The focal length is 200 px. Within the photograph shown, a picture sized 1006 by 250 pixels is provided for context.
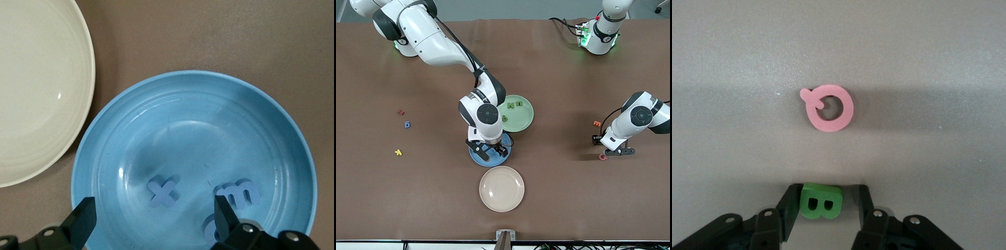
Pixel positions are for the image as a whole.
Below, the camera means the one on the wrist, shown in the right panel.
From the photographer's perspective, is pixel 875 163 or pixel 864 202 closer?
pixel 864 202

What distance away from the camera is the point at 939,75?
0.141 m

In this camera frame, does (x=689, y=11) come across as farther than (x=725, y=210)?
No

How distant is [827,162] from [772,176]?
44mm

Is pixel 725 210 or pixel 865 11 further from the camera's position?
pixel 725 210

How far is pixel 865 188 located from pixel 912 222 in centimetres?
4.9

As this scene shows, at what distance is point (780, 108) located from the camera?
147 millimetres

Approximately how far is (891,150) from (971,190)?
0.070m

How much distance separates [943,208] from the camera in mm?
157

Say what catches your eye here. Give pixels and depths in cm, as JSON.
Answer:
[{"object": "pink letter", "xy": [829, 108], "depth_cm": 14.6}]

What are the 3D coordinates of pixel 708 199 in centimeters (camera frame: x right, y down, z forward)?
(-10.5, 5.8, 16.0)

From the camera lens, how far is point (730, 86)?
145 mm

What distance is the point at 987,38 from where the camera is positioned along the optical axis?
0.136 meters

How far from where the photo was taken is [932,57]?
0.139 metres

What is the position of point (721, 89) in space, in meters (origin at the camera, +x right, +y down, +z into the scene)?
(-0.087, -0.028, 0.146)

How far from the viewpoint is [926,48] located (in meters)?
0.138

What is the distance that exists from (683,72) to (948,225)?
23.2cm

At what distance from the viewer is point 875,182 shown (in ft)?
0.507
